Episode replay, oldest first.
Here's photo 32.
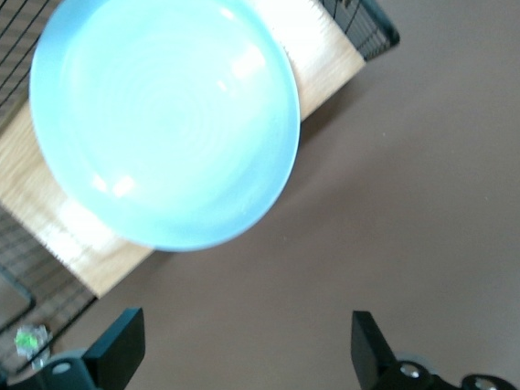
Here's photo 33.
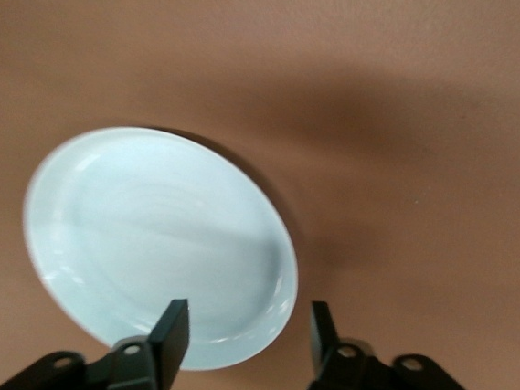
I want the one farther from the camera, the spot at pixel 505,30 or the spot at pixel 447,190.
spot at pixel 447,190
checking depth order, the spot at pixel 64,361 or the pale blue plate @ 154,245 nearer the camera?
spot at pixel 64,361
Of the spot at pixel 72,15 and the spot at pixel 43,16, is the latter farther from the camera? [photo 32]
yep
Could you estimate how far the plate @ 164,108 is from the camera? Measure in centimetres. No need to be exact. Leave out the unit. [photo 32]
25
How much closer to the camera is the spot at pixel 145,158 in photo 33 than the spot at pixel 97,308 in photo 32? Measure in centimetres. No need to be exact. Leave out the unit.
30
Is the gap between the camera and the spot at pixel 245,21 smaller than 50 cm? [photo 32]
yep
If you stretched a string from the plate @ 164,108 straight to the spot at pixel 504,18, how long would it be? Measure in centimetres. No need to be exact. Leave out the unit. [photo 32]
34
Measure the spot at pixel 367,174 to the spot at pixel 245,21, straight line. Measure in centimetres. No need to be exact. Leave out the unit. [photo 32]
24
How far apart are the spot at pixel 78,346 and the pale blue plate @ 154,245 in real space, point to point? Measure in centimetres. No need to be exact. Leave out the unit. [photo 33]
15
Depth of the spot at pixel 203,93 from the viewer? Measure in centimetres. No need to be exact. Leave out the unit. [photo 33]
20
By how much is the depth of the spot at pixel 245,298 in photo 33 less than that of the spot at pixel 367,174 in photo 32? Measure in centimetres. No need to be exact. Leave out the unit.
15
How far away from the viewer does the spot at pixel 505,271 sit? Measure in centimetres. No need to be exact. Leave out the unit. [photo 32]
41
